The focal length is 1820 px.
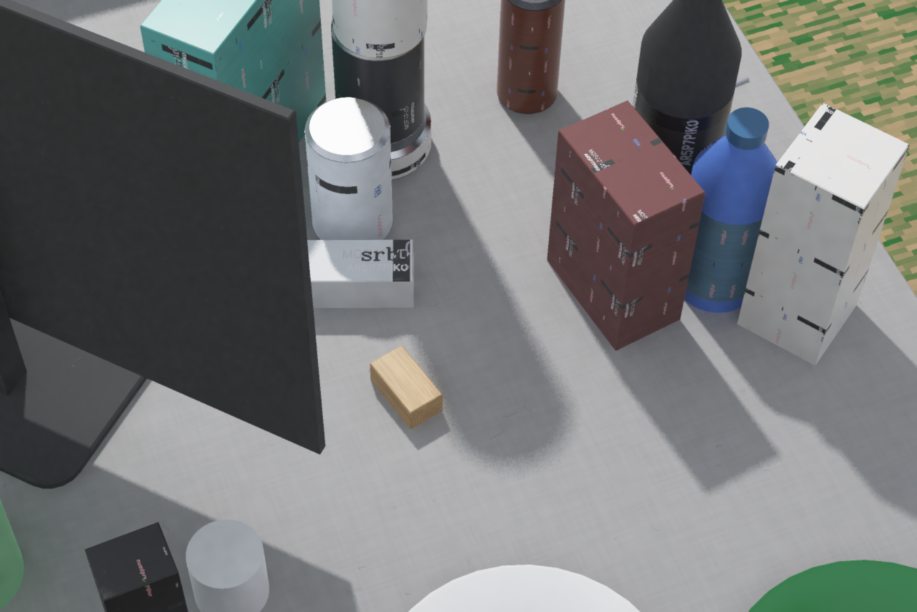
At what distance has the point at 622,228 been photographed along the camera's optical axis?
1.321m

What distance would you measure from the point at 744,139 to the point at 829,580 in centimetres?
32.3

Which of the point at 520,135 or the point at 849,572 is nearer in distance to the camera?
the point at 849,572

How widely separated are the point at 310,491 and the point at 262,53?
342 mm

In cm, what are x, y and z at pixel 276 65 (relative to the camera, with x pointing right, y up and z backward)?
(-14.5, 19.1, -144.5)

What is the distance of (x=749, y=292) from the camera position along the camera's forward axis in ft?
4.627

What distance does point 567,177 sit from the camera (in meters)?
1.373

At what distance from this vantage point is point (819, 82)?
2536 mm

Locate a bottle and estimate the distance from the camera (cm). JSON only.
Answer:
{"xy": [730, 211], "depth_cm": 135.1}

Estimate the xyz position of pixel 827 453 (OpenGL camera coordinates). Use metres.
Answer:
(0.281, -0.112, -1.381)

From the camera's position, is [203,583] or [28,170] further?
[203,583]

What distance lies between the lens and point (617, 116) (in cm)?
136.0

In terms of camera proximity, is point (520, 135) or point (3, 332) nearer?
point (3, 332)

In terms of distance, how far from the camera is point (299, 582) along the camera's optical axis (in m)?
1.312

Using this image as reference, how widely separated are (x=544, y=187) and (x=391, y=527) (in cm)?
34.6

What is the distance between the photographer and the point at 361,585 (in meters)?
1.311

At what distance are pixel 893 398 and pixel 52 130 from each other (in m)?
0.681

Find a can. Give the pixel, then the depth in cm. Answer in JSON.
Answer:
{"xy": [349, 170], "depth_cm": 139.7}

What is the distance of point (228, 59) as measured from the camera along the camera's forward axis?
4.454 ft
